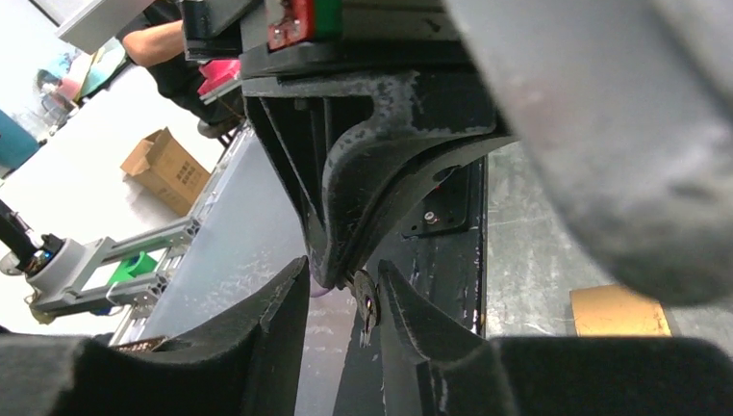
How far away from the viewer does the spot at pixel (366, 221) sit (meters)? around 0.125 m
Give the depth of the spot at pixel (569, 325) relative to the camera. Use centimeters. around 29.4 cm
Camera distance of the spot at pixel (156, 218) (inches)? around 101.7 in
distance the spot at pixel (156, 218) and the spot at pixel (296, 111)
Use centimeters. around 277.9 cm
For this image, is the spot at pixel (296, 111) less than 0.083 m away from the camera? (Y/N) N
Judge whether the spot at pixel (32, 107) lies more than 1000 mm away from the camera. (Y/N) Y
